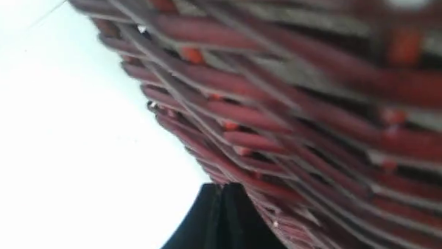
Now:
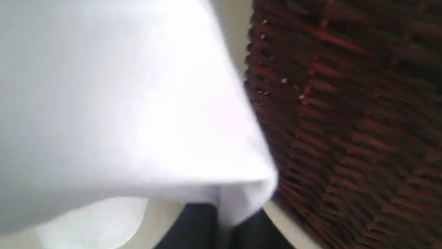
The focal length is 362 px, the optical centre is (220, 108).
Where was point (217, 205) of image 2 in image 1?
on the gripper
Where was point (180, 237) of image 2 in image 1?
on the gripper
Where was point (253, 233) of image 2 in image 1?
on the gripper
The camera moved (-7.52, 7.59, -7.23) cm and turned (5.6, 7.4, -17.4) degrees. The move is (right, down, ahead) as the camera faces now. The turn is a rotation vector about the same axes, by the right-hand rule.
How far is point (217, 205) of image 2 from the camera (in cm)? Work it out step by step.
In image 1: it moves with the camera, so can't triangulate
Estimated depth ≈ 10.0 cm
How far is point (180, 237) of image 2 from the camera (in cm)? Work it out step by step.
In image 1: it moves with the camera, so can't triangulate
Estimated depth ≈ 8.3 cm
